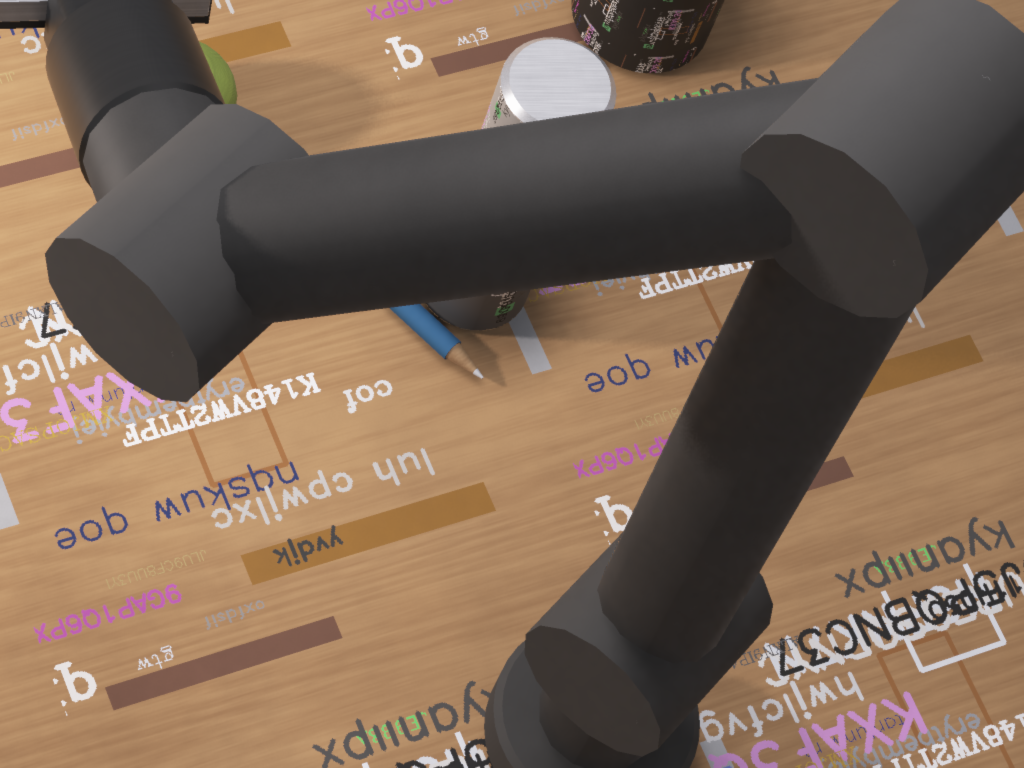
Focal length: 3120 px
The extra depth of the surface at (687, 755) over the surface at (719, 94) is 1.5 ft.
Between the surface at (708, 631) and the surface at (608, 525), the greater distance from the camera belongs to the surface at (608, 525).
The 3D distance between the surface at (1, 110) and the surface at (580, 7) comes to 1.2 ft.
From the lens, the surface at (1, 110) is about 5.9 ft away.
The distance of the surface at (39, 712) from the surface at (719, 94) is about 2.0 ft.
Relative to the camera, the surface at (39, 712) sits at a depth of 5.4 ft.
